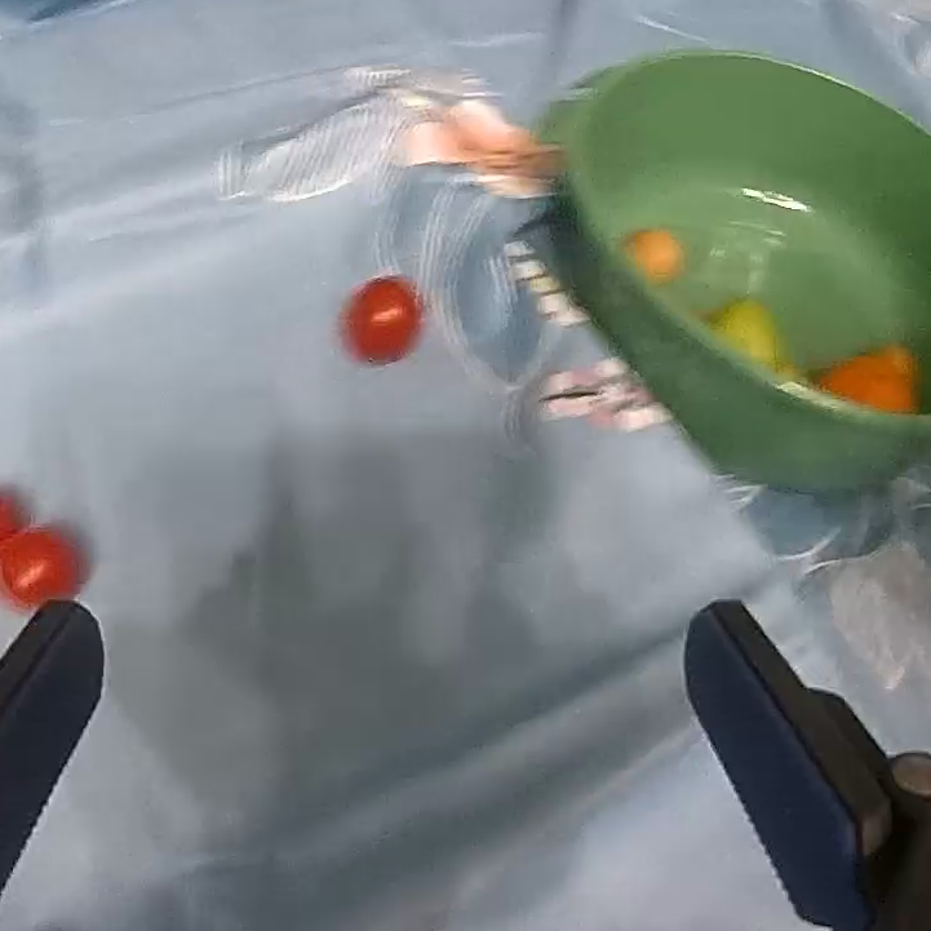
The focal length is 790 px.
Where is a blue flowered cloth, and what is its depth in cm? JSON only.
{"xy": [397, 905], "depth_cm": 17.8}
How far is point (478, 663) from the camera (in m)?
0.232
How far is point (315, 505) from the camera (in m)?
0.265
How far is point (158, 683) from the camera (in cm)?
22.5
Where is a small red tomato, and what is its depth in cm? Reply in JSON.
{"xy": [382, 323], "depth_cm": 28.7}
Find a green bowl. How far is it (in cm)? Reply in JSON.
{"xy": [798, 194], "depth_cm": 35.1}
